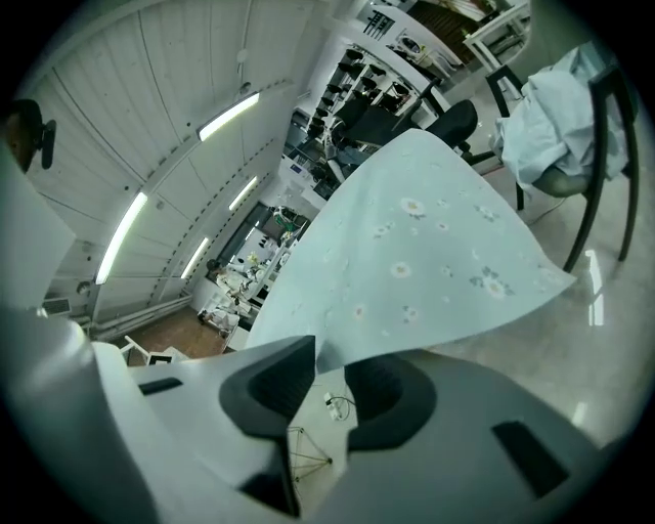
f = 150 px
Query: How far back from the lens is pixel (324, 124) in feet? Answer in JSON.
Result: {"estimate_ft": 8.2}
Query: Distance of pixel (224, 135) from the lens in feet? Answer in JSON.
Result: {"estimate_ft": 6.8}
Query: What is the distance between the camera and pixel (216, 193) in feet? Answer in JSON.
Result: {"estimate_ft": 10.3}
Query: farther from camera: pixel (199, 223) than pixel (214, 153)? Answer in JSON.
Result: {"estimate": true}
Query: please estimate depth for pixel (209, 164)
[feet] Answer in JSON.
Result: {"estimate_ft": 7.4}
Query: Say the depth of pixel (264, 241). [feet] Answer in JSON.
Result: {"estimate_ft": 16.7}
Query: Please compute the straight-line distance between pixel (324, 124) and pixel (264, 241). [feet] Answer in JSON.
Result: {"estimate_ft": 12.9}
